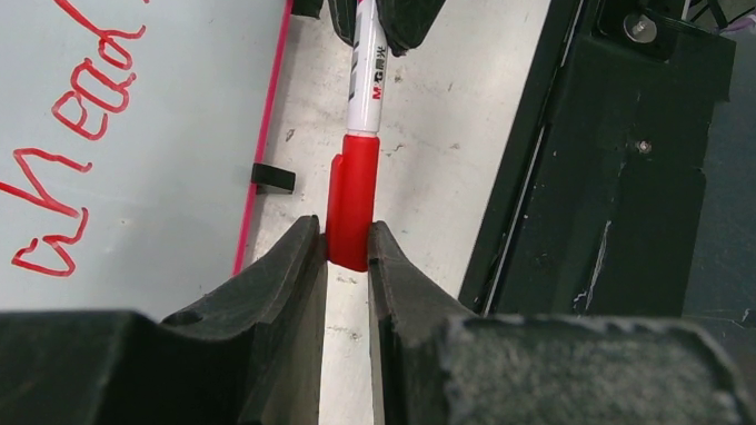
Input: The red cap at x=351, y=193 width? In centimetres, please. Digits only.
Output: 1.2
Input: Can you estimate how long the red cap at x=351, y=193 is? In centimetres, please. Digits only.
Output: 3.7
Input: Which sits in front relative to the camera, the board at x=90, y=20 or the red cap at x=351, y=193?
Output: red cap
